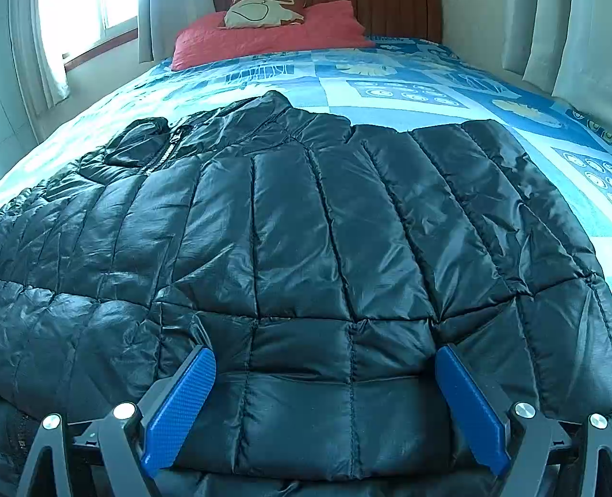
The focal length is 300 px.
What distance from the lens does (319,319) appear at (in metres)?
0.110

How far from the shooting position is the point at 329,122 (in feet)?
0.787

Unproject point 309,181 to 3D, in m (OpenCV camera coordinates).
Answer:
(0.002, -0.038, 0.165)

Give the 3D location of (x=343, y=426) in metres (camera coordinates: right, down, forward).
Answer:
(0.011, 0.056, 0.081)

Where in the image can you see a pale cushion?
(259, 11)

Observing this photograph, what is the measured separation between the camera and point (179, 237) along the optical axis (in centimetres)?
14.5

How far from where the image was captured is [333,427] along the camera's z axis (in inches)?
3.15

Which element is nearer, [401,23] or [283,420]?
[283,420]

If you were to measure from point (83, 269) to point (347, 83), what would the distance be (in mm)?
446

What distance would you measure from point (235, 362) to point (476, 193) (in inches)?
5.84

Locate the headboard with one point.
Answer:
(374, 4)

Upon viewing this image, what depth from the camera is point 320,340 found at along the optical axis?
103mm

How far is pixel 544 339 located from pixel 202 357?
130 millimetres

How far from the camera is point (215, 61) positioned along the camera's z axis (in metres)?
0.912

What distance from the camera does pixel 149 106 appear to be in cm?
48.4

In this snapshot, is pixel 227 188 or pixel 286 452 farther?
pixel 227 188

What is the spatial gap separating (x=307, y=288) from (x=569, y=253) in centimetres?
12.9

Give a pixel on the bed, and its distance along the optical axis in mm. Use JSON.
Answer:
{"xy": [422, 90], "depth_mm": 407}

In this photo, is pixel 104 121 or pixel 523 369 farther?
pixel 104 121

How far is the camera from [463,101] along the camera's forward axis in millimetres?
372

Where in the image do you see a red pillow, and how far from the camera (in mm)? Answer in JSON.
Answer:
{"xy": [269, 33], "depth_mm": 915}

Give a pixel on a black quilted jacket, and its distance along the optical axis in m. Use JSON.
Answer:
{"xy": [306, 259], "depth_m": 0.129}
